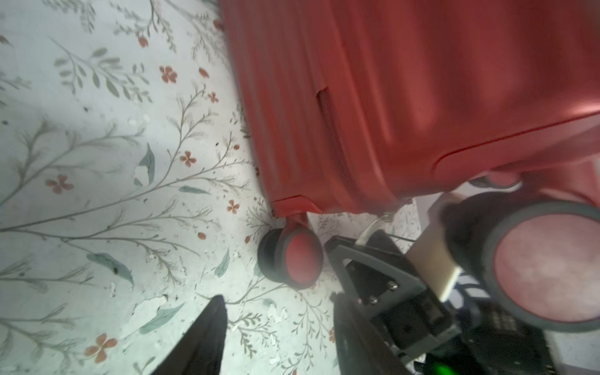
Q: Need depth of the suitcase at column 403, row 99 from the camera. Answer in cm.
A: 12.3 cm
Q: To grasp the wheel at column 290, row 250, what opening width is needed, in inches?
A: 2.8 in
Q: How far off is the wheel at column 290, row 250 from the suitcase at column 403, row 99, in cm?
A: 15.2 cm
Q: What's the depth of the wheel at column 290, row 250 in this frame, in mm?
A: 208 mm
